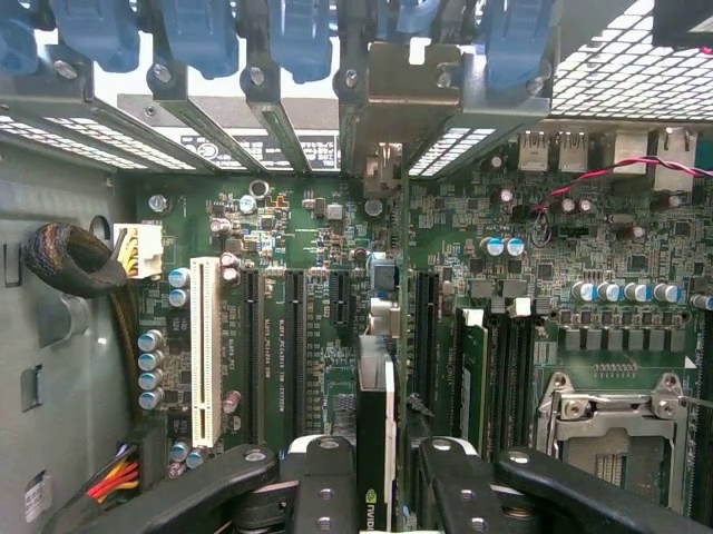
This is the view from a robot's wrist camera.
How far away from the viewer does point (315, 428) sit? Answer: 0.211 m
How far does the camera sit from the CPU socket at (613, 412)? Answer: 0.211 m
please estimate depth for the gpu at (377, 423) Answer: 0.134 m
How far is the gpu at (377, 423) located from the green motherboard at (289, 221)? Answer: 0.107 m
